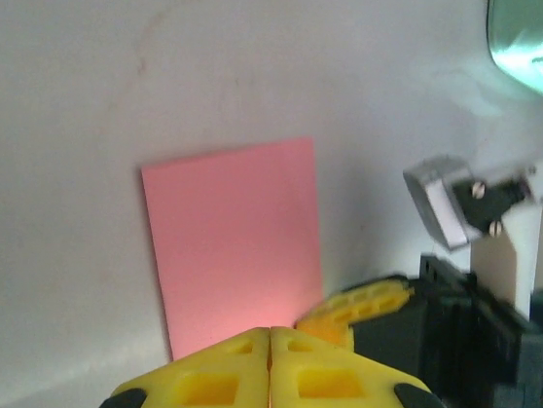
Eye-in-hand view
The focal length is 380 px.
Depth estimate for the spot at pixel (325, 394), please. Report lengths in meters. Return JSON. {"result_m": 0.073}
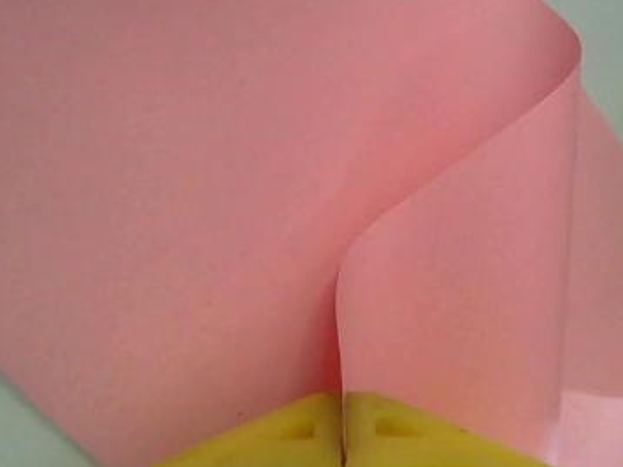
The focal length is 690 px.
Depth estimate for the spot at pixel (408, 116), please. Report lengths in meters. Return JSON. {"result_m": 0.112}
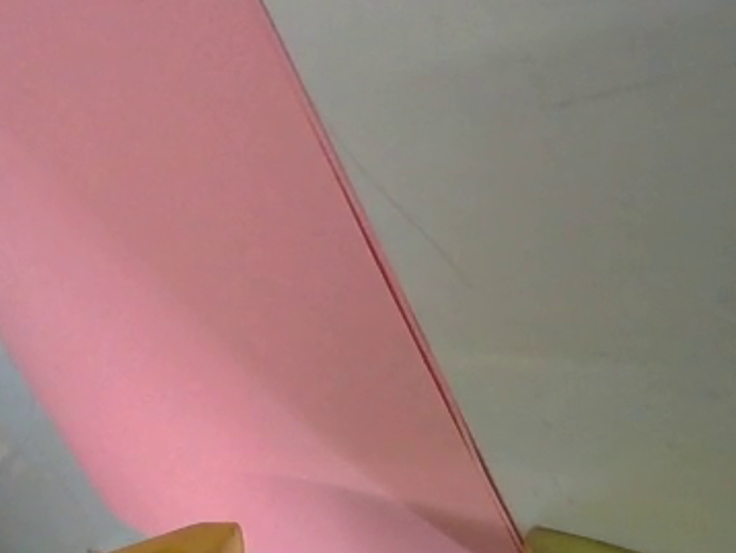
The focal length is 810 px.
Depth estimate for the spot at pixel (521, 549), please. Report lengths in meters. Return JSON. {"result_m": 0.092}
